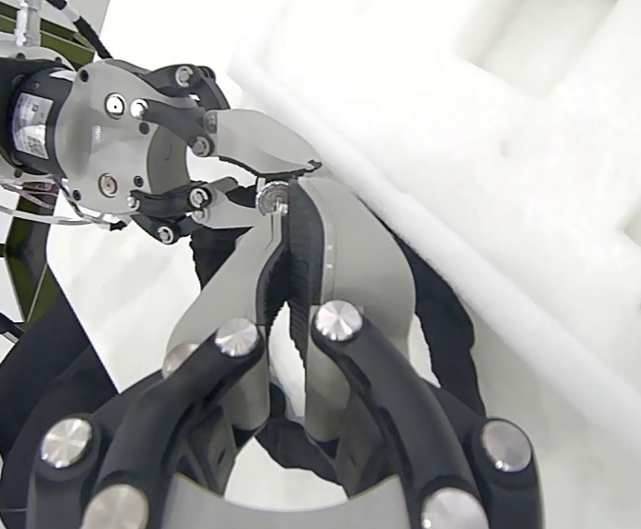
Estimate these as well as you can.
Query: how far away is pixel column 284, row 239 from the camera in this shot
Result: The camera is 0.119 metres from pixel column 284, row 239.
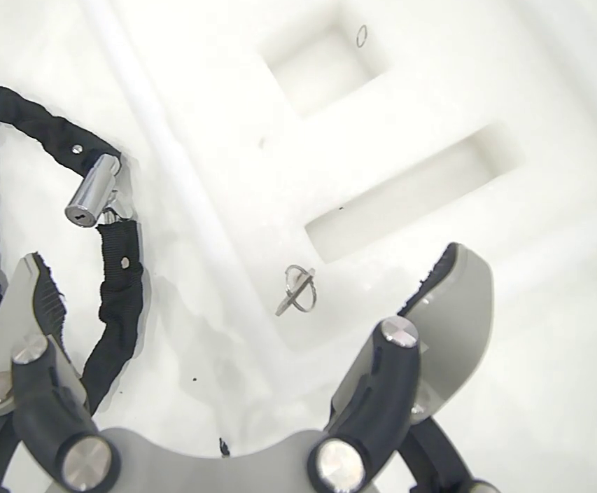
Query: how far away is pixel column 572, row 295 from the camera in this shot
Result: The camera is 0.199 metres from pixel column 572, row 295.
